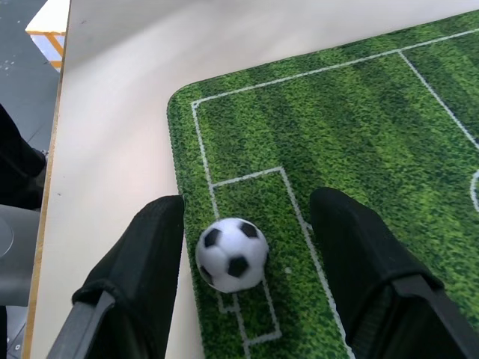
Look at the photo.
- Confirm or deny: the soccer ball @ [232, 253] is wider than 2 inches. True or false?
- false
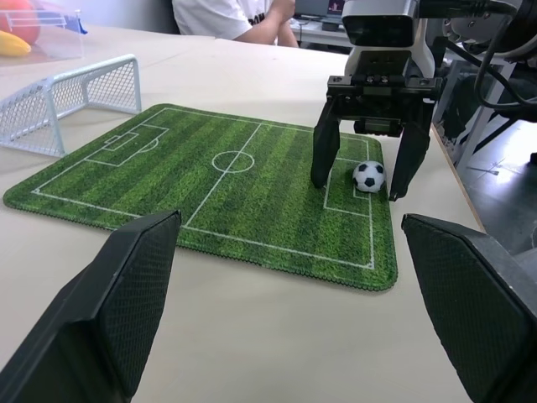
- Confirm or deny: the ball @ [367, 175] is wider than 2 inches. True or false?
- false
